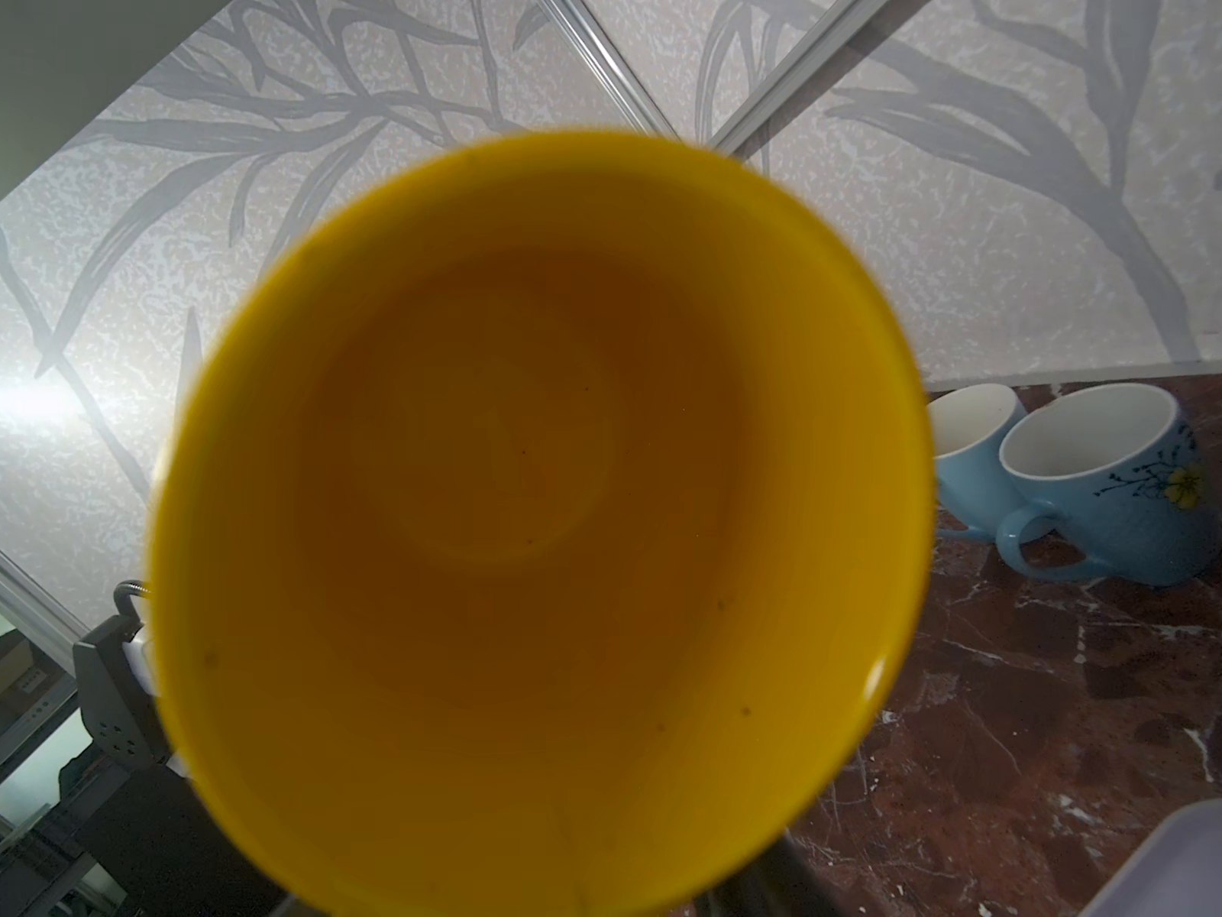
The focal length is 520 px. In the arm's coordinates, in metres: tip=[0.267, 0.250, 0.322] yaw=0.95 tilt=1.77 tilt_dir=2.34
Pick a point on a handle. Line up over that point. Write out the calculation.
Handle: at (1087, 568)
Spot straight below the gripper: below the image
Gap right in the image ≈ 0.232 m
Gap up in the image ≈ 0.232 m
Image right, in the arm's axes = (cos(yaw), sin(yaw)) = (cos(0.95), sin(0.95)) = (0.582, 0.813)
Image up, in the arm's axes = (-sin(yaw), cos(yaw)) = (-0.813, 0.582)
Move = gap right × image right + gap up × image up = 0.232 × (0.582, 0.813) + 0.232 × (-0.813, 0.582) = (-0.054, 0.324) m
New position = tip + move = (0.267, 0.250) + (-0.054, 0.324) = (0.213, 0.574) m
Distance to move = √((-0.054)² + 0.324²) = 0.328 m
Already lined up (within 0.02 m)? 0.328 ≥ 0.02, so no
